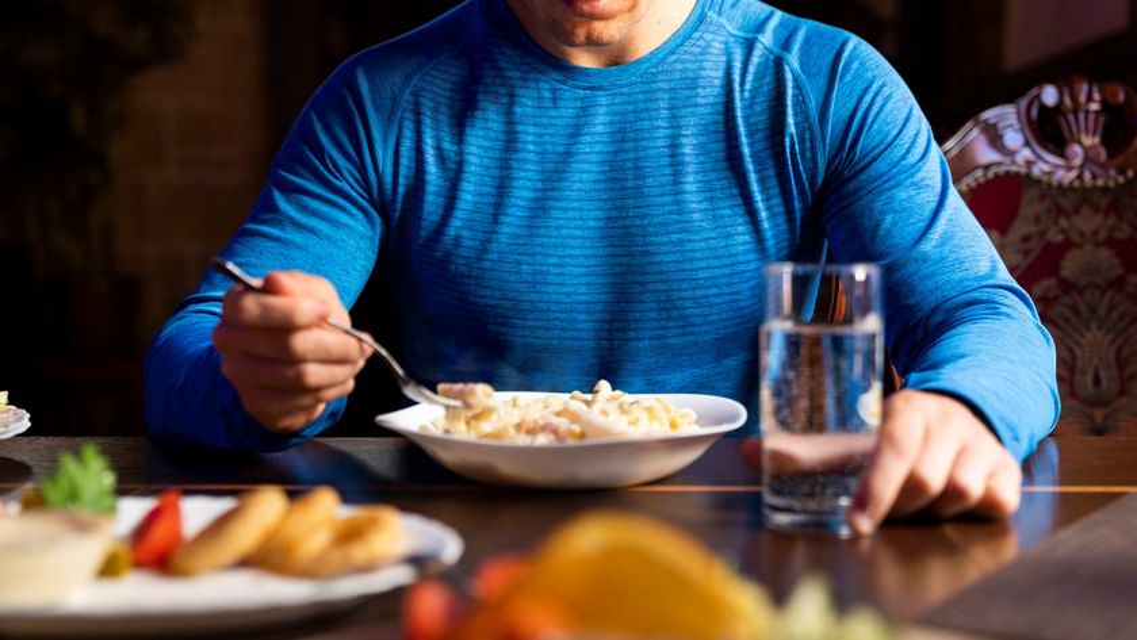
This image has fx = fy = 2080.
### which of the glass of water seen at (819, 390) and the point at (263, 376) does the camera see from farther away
The point at (263, 376).

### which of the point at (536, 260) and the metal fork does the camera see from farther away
The point at (536, 260).

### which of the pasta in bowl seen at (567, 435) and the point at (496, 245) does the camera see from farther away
The point at (496, 245).

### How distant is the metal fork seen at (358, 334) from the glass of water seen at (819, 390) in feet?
Approx. 1.0 ft.

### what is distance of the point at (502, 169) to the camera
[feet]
Approx. 5.8 ft.

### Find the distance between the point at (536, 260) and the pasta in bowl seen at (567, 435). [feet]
Approx. 1.6 ft.

